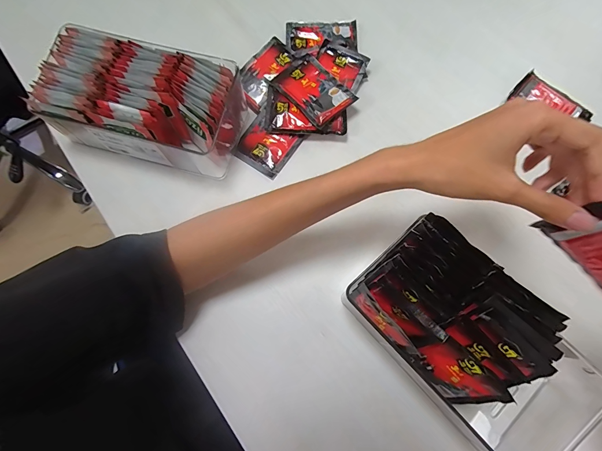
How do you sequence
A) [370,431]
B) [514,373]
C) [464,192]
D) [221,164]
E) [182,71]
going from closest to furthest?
1. [464,192]
2. [514,373]
3. [370,431]
4. [182,71]
5. [221,164]

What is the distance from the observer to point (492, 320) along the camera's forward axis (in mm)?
275

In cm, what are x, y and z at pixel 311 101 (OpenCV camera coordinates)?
(1.3, -15.5, 40.1)

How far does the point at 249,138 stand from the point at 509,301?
32.7 cm

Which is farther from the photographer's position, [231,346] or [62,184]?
[62,184]

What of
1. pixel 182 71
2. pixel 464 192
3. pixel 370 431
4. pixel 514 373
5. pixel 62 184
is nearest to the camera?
pixel 464 192

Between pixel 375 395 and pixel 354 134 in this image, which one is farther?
pixel 354 134

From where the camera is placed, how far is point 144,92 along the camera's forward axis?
1.111 ft

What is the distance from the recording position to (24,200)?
109.4 centimetres

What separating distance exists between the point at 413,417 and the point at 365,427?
0.048 meters

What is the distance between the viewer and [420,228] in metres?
0.281

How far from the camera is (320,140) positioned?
1.359 feet

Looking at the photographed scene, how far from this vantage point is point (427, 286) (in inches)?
10.79

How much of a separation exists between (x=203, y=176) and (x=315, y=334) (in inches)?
8.94

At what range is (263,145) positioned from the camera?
1.326 feet

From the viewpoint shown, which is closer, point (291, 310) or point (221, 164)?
point (291, 310)

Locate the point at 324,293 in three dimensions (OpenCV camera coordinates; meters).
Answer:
(0.027, 0.076, 0.361)

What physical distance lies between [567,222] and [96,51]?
46.3 cm

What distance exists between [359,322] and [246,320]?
0.399ft

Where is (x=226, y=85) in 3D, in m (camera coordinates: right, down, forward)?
(-0.078, -0.149, 0.344)

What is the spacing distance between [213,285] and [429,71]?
0.428 meters

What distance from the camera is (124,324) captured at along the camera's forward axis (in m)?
0.274

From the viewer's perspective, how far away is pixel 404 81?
0.456m
